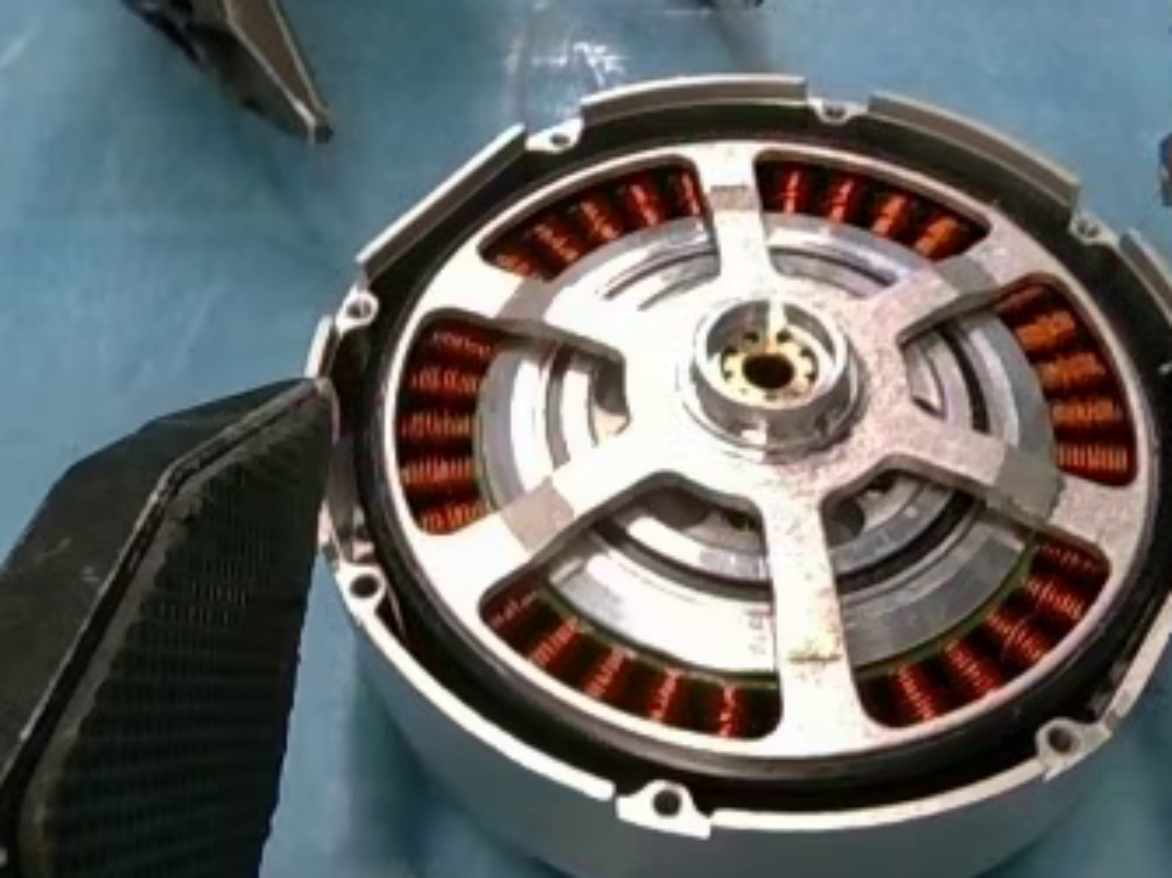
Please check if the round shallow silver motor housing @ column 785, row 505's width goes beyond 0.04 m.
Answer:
yes
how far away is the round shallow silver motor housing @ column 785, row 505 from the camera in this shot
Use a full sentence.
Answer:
From the viewpoint of this photo, the round shallow silver motor housing @ column 785, row 505 is 0.132 m away.
